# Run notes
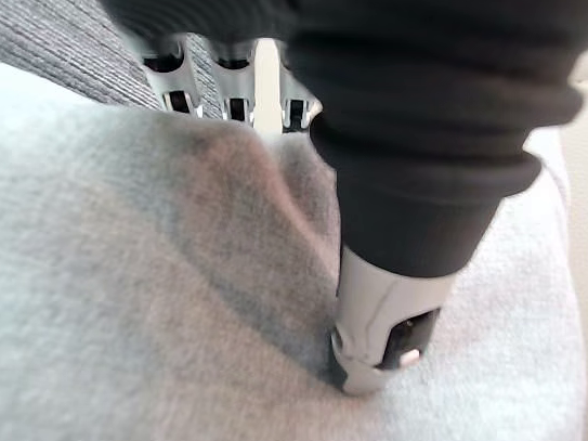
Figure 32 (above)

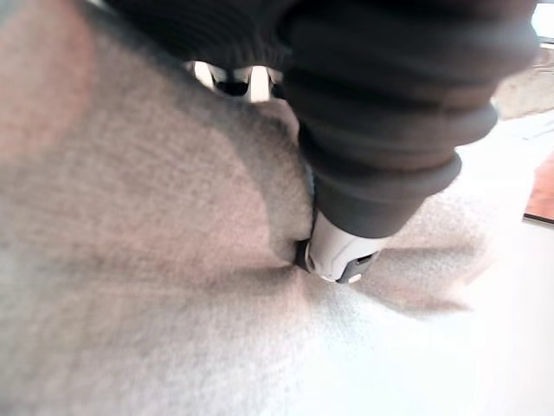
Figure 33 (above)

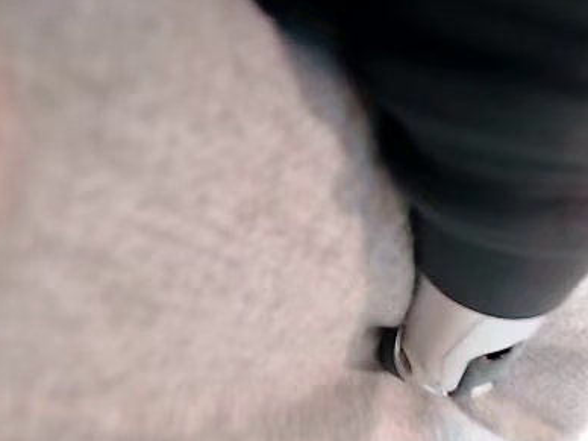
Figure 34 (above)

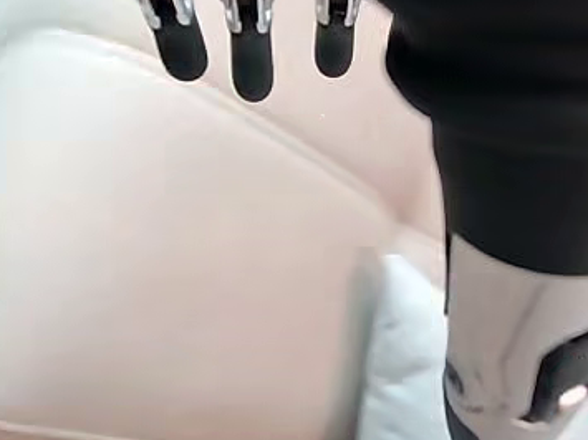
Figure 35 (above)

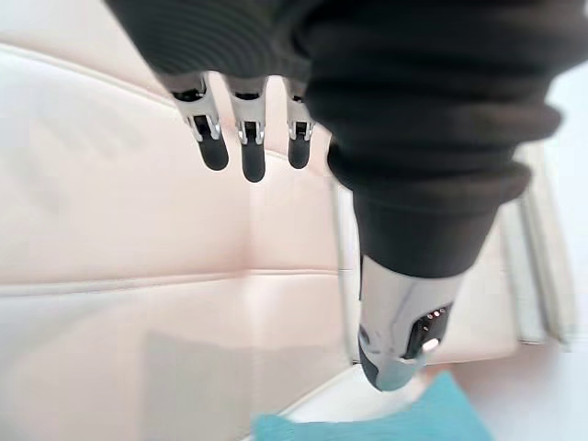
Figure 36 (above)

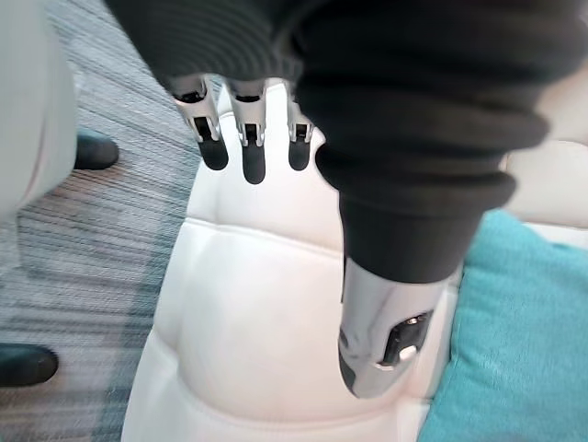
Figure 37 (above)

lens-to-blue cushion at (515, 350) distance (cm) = 40
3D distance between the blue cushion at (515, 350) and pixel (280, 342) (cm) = 34
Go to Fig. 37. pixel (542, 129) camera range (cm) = 6
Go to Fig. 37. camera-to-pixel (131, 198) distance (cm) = 52
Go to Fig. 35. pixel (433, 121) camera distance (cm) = 7
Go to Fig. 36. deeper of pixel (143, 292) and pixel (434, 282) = pixel (143, 292)
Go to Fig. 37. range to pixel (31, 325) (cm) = 45
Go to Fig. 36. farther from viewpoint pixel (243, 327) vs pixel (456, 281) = pixel (243, 327)
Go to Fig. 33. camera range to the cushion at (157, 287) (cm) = 8
